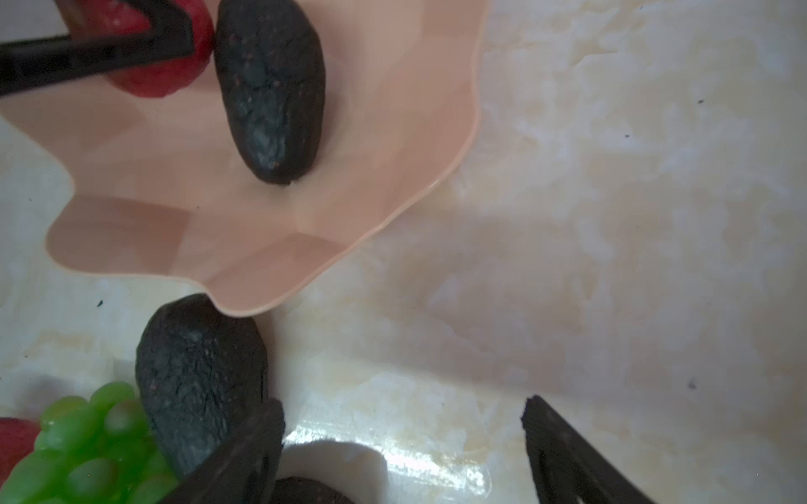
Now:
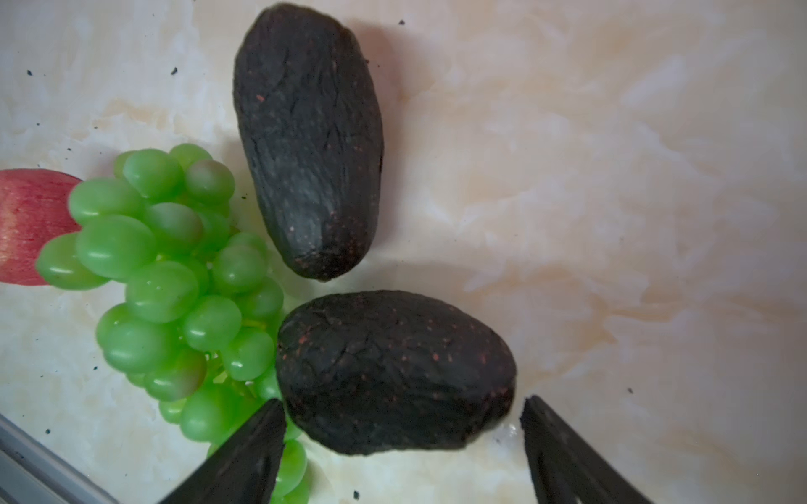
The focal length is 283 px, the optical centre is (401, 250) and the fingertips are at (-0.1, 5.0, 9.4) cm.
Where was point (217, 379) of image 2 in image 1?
out of view
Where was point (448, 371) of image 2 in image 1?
out of view
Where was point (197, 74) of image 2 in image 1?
[120, 305]
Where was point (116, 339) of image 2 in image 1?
out of view
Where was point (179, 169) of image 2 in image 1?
[98, 417]
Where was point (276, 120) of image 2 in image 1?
[166, 400]
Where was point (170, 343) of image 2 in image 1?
out of view
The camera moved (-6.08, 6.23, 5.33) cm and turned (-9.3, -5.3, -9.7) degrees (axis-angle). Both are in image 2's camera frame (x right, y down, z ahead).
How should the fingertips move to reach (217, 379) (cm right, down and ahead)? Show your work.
In image 1: out of view, so can't triangulate
Estimated depth ≈ 11.2 cm
Right of the camera ≈ -7.3 cm
Down from the camera ≈ 4.8 cm
Offset = (right, down, depth) − fingertips = (-7.3, 4.8, 11.2) − (-0.1, 5.0, 9.4) = (-7.2, -0.2, 1.8) cm
Between the fingers? no
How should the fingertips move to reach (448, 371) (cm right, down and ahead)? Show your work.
In image 1: out of view, so can't triangulate
Estimated depth ≈ 8.3 cm
Right of the camera ≈ 1.4 cm
Down from the camera ≈ 3.3 cm
Offset = (right, down, depth) − fingertips = (1.4, 3.3, 8.3) − (-0.1, 5.0, 9.4) = (1.5, -1.7, -1.1) cm
Between the fingers? no
